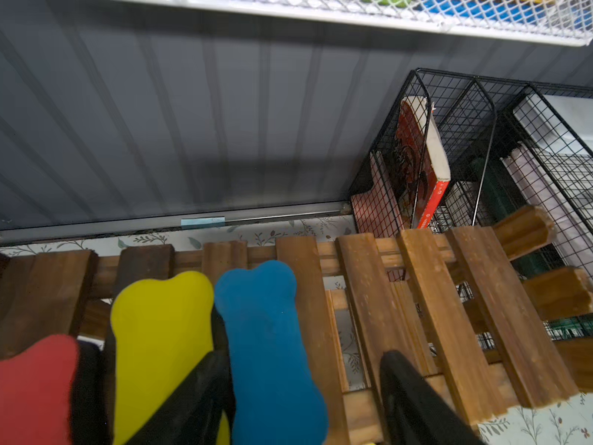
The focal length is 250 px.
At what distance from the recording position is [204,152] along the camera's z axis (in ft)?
1.18

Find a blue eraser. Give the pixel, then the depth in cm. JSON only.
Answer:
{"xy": [270, 339], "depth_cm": 9.8}

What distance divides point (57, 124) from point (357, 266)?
14.46 inches

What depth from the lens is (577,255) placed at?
312mm

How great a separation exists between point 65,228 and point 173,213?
0.16 m

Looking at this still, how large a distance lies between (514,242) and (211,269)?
192 millimetres

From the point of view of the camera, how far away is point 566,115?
337mm

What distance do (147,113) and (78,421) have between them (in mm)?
298

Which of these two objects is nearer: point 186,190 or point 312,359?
point 312,359

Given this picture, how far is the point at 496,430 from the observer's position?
35.9cm

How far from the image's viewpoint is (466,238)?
0.17 m

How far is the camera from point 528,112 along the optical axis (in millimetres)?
346

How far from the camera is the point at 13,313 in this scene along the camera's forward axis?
0.12m

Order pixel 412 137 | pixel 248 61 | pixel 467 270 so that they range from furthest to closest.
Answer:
1. pixel 412 137
2. pixel 248 61
3. pixel 467 270

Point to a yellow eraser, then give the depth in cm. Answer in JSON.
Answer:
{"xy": [160, 332], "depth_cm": 10.1}

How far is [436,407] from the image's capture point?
66 mm

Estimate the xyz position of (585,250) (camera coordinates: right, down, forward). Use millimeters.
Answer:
(358, 32, 304)

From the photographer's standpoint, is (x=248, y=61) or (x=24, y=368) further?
(x=248, y=61)

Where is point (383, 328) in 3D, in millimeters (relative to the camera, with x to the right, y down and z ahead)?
(48, 54, 136)
